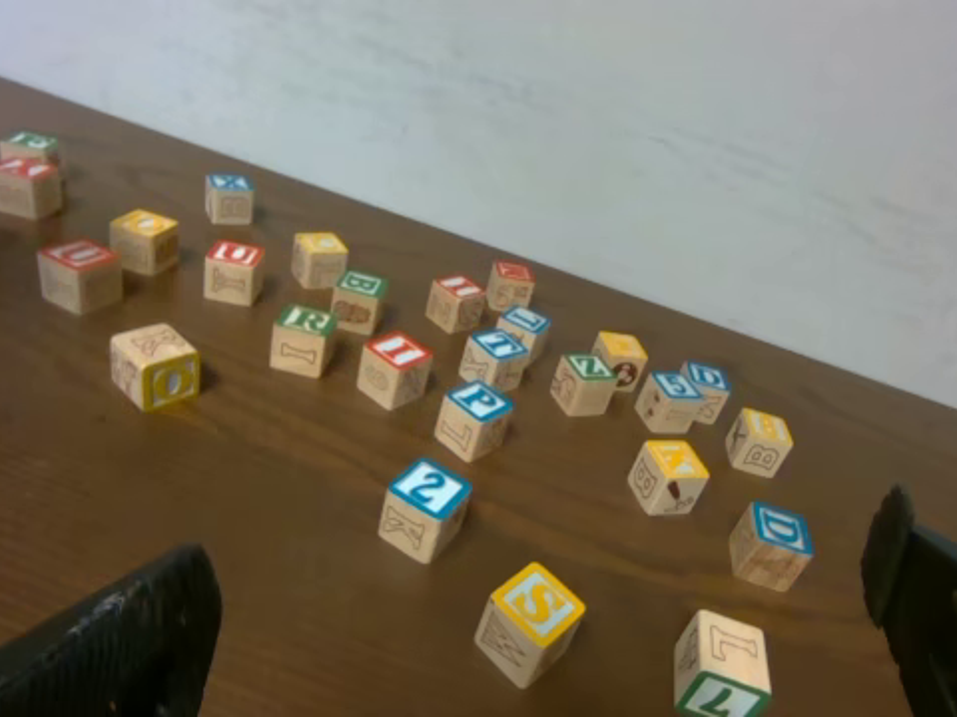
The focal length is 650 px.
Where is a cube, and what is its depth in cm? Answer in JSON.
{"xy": [152, 355], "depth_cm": 31.7}
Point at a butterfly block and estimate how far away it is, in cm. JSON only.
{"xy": [666, 475], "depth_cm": 35.3}
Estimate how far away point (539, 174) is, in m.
0.582
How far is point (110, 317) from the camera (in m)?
0.377
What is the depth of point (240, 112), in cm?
61.0
